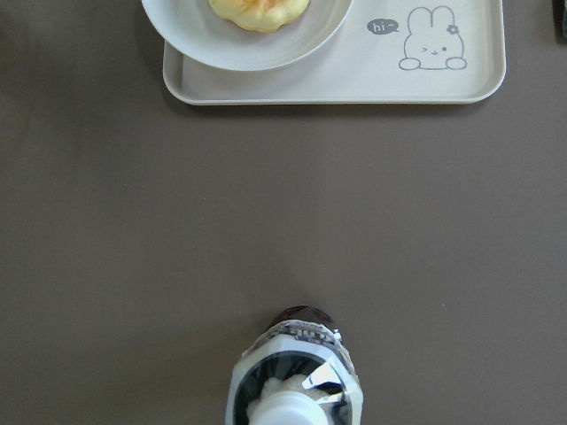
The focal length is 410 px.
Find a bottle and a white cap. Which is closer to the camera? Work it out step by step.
Bottle: pixel (296, 378), depth ≈ 16.5 cm
White cap: pixel (286, 407), depth ≈ 14.3 cm
Compare the depths: 14.3 < 16.5
Closer to the camera: white cap
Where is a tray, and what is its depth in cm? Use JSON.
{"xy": [406, 50], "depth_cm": 37.7}
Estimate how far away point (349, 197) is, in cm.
36.4
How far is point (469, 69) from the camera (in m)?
0.370
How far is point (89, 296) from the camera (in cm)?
37.0
